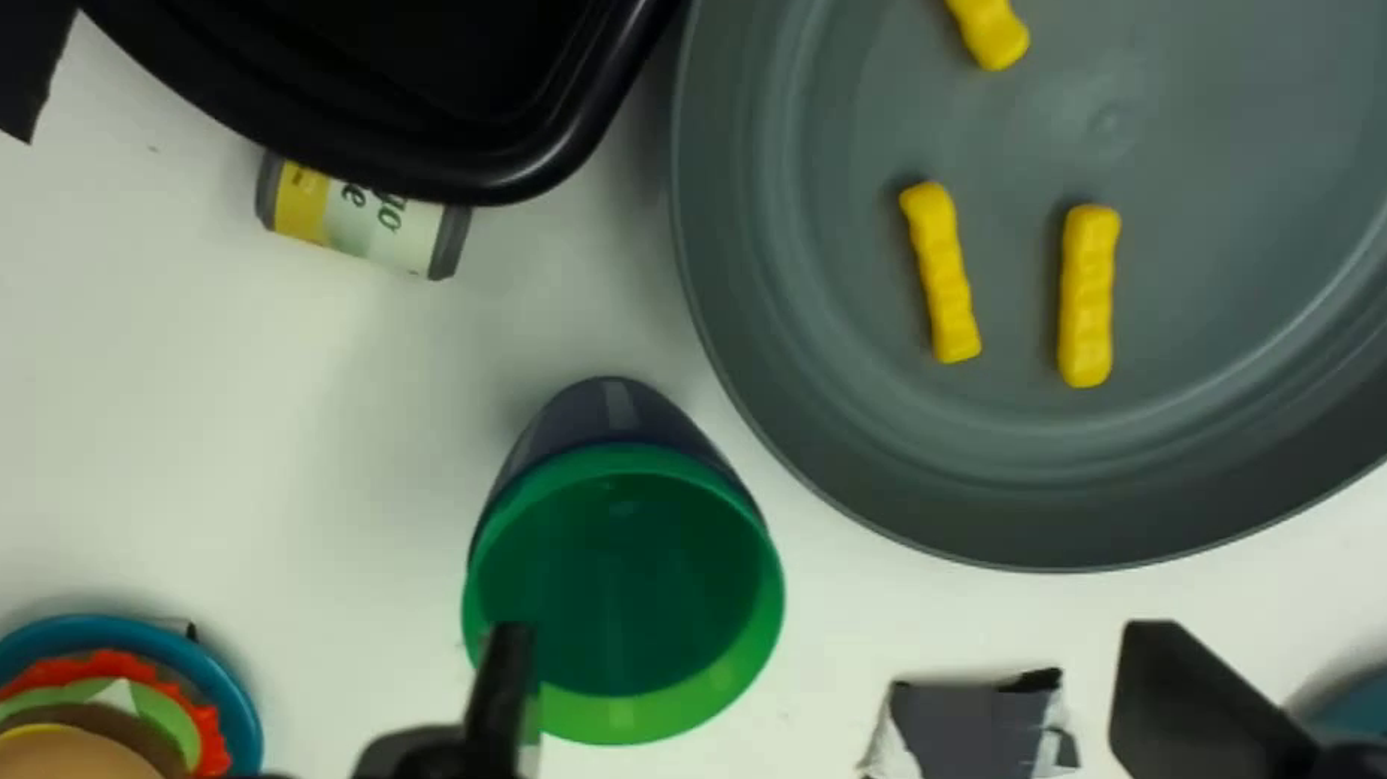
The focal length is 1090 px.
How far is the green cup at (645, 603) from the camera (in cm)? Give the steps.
Actual span ≈ 9.0 cm
Opposite edges: (503, 467), (740, 694)
Span in the image = sqrt((740 - 503)^2 + (694 - 467)^2) = 328 px
Depth = focal length * actual span / span in the image = 1090 * 9.0 / 328 = 29.9 cm
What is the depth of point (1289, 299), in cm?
33.0
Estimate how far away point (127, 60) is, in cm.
29.3
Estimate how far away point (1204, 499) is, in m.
0.34
